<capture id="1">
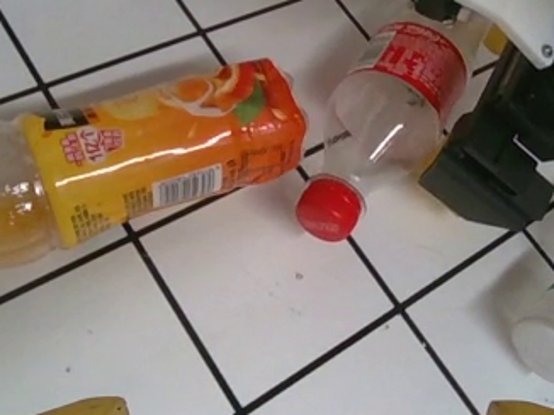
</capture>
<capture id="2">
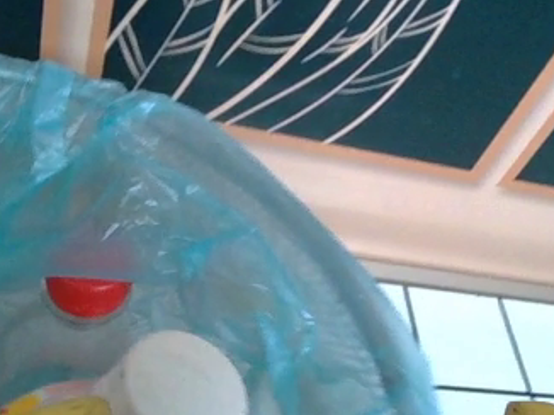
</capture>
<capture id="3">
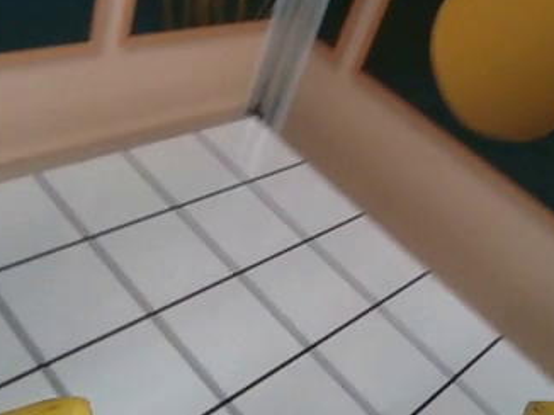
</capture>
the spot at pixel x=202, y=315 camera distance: 59.3 centimetres
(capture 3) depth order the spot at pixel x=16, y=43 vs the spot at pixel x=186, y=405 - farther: the spot at pixel x=16, y=43
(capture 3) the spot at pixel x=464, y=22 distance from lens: 69.3 centimetres
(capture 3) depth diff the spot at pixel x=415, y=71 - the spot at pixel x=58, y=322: 20.8 centimetres
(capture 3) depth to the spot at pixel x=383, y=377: 60.1 centimetres
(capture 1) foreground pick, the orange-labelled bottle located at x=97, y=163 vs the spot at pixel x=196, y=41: the orange-labelled bottle located at x=97, y=163
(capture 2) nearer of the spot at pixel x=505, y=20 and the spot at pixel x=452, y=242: the spot at pixel x=505, y=20
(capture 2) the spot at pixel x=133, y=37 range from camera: 44.9 centimetres
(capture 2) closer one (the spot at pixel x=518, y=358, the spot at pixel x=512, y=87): the spot at pixel x=512, y=87
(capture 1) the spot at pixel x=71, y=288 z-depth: 31.7 centimetres
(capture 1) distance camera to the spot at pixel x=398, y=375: 33.4 centimetres
